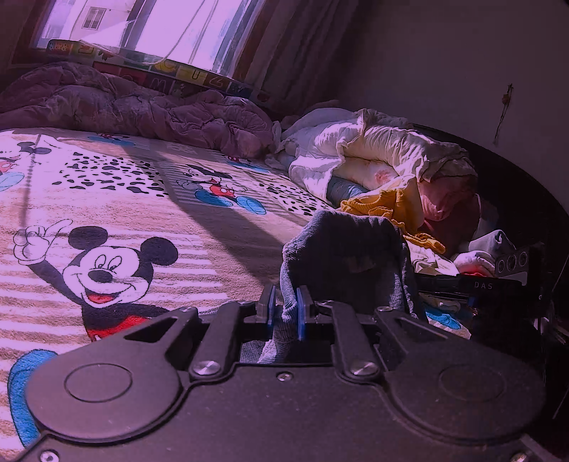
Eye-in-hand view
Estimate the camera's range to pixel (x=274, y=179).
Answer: Approximately 42.0 inches.
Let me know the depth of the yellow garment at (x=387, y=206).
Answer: Somewhere near 25.2 inches.
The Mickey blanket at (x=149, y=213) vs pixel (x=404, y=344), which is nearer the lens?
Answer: Looks like pixel (x=404, y=344).
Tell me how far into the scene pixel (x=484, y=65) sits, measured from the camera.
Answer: About 39.1 inches.
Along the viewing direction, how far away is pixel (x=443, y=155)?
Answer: The camera is 32.1 inches from pixel (x=443, y=155).
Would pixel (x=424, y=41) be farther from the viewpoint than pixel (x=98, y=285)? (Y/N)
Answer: Y
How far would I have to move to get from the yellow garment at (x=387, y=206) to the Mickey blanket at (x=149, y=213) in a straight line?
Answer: The distance is about 21.4 inches.
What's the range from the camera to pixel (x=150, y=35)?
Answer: The camera is 42.6 inches from pixel (x=150, y=35).
